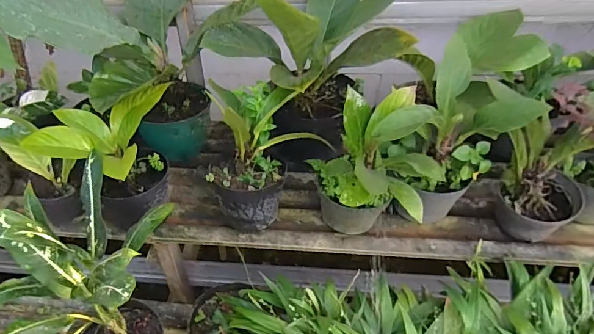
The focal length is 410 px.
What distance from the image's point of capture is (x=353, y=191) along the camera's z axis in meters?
0.812

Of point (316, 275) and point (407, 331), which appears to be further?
point (316, 275)

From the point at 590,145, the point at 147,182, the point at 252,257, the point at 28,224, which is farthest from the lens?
the point at 252,257

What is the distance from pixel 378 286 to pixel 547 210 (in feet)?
1.348

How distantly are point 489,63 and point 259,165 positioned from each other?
0.650m

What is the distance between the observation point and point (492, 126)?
874 mm

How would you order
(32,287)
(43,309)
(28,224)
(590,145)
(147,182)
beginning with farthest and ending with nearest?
(43,309)
(147,182)
(590,145)
(32,287)
(28,224)

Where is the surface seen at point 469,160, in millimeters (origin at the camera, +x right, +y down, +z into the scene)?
(369, -11, 942)

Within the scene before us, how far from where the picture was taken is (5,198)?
1072mm

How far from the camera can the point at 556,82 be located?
1.124 metres

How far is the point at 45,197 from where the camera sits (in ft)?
3.362

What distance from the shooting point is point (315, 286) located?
0.971 m

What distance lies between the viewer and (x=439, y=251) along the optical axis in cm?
101.1

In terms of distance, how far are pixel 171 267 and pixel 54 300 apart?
16.39 inches

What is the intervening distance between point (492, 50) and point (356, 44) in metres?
0.362

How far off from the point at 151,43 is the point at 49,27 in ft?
0.879

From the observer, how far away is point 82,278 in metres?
0.682

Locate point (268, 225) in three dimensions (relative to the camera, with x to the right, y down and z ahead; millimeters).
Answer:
(-75, 147, 1025)

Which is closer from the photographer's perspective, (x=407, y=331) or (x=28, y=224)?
(x=28, y=224)

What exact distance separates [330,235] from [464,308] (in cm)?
32.5

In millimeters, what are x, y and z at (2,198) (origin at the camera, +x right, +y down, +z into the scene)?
(-829, 88, 1065)

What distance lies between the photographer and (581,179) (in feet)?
3.450
